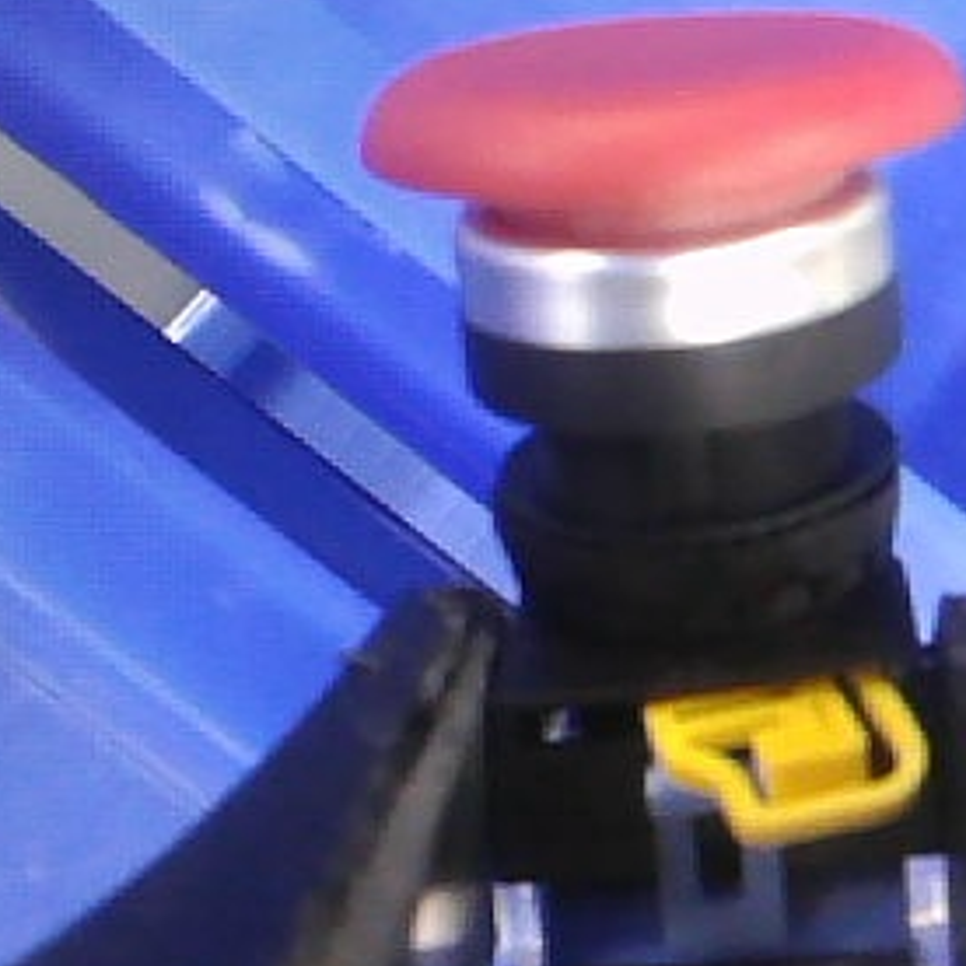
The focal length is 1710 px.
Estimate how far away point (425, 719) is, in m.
0.096
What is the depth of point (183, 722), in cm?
15.3
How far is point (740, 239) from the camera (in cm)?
9.8
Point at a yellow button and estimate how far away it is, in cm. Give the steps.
Location: (778, 754)
Edges: (672, 778), (926, 746)
Apparent size = √((926 − 672)² + (778 − 746)²) = 256 px
True size ≈ 1.5 cm
Distance = focal length × true size / apparent size = 1710 × 1.5 / 256 = 10.0 cm
